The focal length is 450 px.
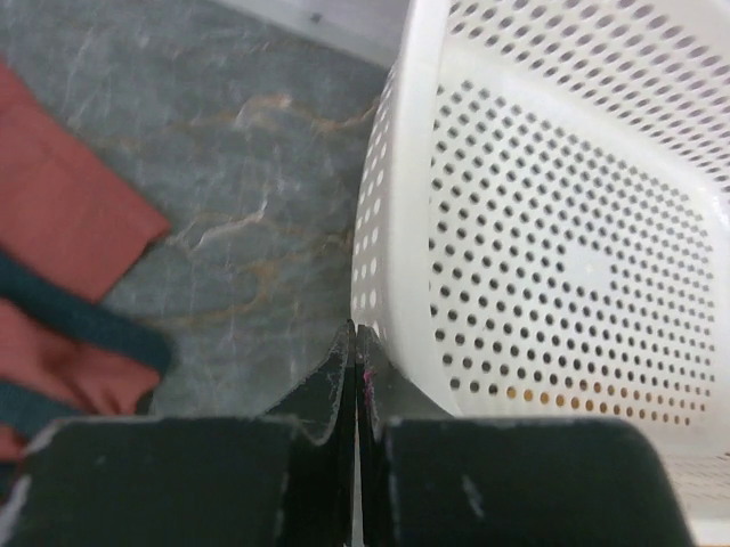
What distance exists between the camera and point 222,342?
0.699 feet

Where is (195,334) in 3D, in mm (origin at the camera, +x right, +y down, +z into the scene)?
(-79, 28, 209)

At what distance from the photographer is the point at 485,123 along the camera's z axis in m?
0.258

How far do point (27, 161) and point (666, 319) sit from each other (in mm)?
376

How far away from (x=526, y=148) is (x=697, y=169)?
156 millimetres

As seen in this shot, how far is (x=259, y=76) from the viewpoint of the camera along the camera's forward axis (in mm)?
237

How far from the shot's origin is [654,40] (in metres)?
0.232

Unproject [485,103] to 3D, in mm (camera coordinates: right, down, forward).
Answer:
(71, -100, 258)

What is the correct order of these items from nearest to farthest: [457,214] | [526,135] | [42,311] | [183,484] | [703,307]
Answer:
[183,484] < [42,311] < [457,214] < [526,135] < [703,307]

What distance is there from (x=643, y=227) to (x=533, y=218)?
10.2 cm

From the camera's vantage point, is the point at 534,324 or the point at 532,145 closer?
the point at 534,324

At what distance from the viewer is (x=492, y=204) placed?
256 millimetres

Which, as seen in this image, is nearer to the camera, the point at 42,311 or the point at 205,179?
the point at 42,311

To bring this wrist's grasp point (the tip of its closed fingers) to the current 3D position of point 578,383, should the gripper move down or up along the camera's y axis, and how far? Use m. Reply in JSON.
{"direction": "down", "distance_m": 0.043}

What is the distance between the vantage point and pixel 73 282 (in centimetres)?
19.0

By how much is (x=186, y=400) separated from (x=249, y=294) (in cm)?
5.7

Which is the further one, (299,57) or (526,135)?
(526,135)

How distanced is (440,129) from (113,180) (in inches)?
6.50

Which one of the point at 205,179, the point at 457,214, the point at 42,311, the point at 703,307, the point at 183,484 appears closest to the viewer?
the point at 183,484

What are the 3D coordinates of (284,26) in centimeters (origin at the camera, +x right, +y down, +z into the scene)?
(-4.4, -13.8, 24.7)

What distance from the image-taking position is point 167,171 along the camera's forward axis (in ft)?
0.704

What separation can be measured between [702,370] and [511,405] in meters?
0.171

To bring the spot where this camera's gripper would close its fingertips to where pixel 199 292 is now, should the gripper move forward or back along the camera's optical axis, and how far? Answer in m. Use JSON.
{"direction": "forward", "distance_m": 0.063}

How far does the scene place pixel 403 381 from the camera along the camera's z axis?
0.322ft

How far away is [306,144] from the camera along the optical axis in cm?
24.1

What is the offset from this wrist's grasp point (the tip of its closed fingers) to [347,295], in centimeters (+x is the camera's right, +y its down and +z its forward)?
(-0.6, -1.0, 8.8)

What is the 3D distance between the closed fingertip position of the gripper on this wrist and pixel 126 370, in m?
0.102
